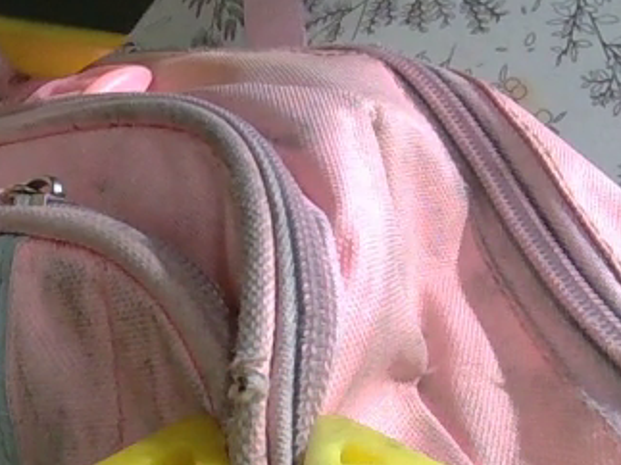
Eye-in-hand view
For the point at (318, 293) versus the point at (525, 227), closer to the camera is the point at (318, 293).
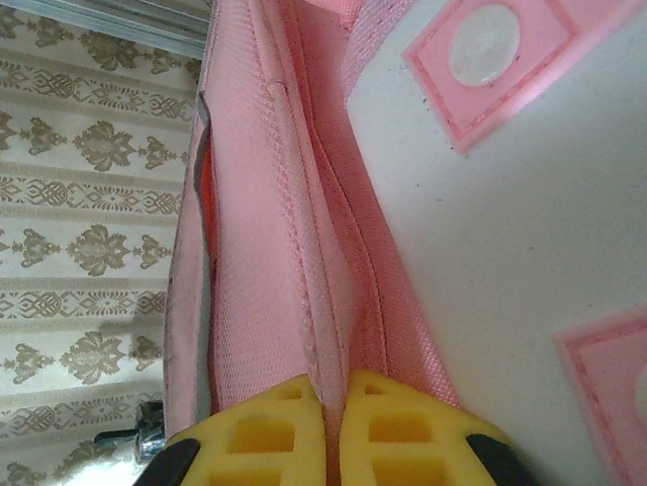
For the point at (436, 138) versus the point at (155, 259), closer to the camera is the point at (436, 138).
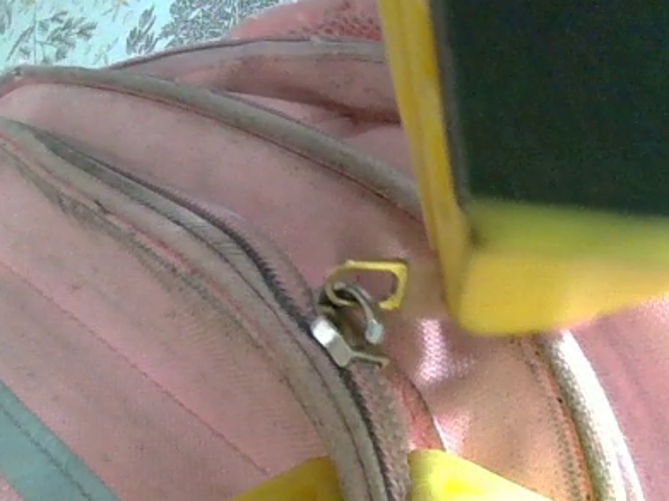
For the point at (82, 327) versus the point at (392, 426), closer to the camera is the point at (392, 426).
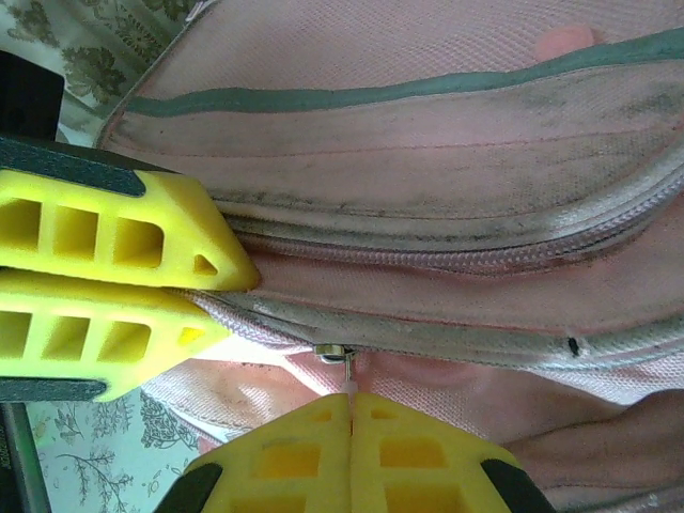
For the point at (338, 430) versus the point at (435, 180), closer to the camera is the point at (338, 430).
